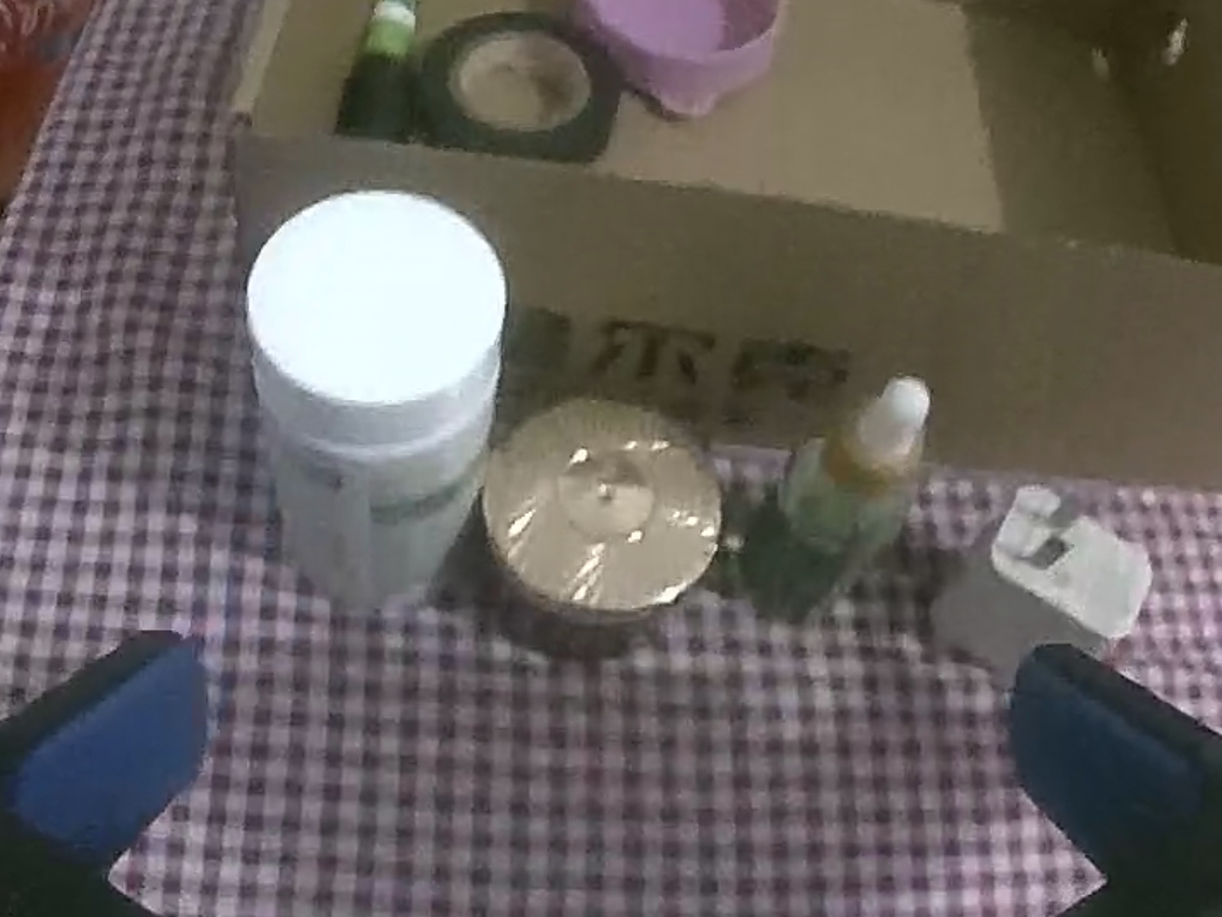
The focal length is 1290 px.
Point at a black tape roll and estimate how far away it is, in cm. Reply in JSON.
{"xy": [514, 83], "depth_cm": 39.8}
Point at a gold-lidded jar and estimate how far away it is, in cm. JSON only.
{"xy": [599, 502], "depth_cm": 29.4}
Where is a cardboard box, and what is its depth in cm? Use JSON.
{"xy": [1056, 151], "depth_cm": 43.4}
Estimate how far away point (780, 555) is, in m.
0.306
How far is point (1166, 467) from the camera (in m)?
0.357
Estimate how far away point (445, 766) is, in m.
0.295
